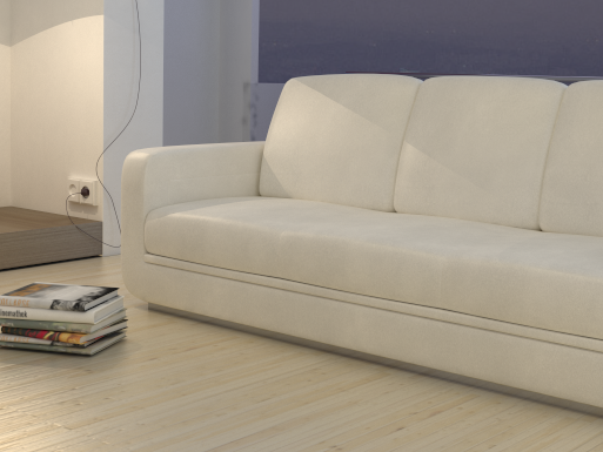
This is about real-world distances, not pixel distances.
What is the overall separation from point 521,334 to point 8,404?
1327 millimetres

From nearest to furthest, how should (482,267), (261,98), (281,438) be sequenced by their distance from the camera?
1. (281,438)
2. (482,267)
3. (261,98)

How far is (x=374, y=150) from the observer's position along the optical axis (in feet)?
12.2

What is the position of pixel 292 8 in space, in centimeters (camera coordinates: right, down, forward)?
(-10, -228, 1086)

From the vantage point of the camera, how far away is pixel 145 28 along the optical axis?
4.81 metres

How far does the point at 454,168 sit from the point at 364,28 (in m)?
7.62

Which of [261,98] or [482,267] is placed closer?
[482,267]

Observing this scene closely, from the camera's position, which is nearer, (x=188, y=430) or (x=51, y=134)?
(x=188, y=430)

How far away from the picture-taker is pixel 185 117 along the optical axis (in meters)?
7.61

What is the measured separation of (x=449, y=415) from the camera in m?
2.65

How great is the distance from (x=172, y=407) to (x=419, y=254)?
31.6 inches

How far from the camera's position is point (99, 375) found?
2.96 metres

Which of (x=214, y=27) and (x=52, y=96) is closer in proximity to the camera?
(x=52, y=96)

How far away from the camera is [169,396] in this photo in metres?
2.78

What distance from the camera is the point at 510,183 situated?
11.0 feet

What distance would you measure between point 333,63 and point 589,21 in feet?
9.03

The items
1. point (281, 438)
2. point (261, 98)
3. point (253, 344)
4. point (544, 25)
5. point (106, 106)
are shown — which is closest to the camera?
point (281, 438)

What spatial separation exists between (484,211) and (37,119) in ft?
8.23

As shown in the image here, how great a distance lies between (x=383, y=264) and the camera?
3007 millimetres

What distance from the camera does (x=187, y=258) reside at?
11.7 feet

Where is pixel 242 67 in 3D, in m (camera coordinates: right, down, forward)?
(-0.43, -1.17, 7.65)

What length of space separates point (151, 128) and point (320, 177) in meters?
1.33

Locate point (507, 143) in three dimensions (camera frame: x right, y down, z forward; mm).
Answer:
(675, -270, 3384)
